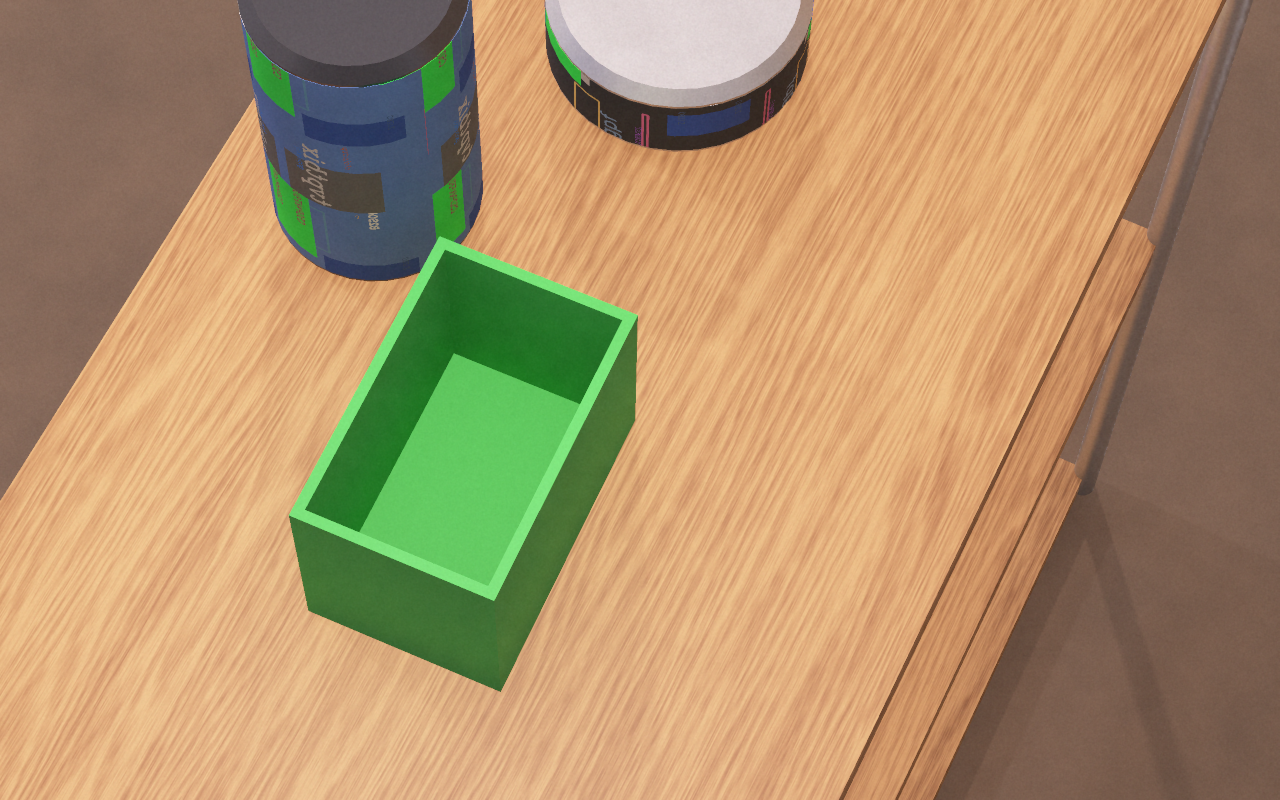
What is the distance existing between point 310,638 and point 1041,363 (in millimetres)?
240

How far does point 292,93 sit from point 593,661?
0.617ft

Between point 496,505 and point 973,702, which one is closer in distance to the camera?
point 496,505

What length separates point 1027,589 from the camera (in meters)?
1.436

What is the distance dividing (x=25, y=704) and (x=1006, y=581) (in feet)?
1.962

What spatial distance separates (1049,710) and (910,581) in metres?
0.478

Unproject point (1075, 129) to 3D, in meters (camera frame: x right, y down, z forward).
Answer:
(0.139, -0.087, 1.038)

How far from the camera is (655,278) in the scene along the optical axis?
1.012 metres

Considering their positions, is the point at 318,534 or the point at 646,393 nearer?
the point at 318,534

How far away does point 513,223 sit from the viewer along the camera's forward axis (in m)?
1.020

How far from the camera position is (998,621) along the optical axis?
1.429 m

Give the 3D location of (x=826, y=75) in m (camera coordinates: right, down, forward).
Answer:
(0.060, -0.105, 1.046)

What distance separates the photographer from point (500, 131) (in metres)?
1.035

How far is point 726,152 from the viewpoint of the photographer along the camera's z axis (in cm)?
103.3

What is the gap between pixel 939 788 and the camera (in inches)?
55.26

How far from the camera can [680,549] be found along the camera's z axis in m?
0.971

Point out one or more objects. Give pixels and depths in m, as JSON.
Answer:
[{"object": "can", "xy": [367, 127], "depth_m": 0.924}]
